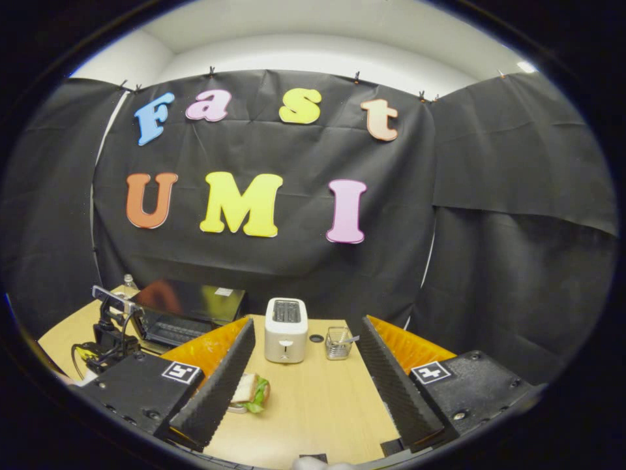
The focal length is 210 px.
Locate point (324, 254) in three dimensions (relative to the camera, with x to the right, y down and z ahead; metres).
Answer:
(0.048, 0.094, 0.865)

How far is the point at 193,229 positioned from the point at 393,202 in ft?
2.98

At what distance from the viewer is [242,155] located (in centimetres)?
81.5

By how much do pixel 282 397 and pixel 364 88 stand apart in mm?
1493

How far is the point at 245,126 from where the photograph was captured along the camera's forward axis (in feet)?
2.62

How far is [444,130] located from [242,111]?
1.02 m

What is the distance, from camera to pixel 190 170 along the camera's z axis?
31.07 inches

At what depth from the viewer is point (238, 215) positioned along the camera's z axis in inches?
33.05

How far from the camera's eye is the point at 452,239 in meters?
0.78

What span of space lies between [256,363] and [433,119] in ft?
4.96

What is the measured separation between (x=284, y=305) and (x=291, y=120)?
0.88 metres

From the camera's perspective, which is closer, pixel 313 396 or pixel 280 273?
pixel 313 396

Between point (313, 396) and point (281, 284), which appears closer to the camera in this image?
point (313, 396)

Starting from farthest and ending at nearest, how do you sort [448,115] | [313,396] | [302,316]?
1. [448,115]
2. [302,316]
3. [313,396]

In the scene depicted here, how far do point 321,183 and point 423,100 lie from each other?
0.94 meters

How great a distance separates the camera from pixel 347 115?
0.85 meters

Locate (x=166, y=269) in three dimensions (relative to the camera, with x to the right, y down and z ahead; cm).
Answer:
(-68.8, 18.4, 79.6)

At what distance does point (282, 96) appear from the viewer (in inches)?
31.70

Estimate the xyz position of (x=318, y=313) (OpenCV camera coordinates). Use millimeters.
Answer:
(29, 407, 894)

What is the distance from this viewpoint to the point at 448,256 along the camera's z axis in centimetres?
79.2

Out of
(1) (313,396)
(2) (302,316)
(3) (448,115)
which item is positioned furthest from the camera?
(3) (448,115)

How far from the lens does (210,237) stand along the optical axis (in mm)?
826
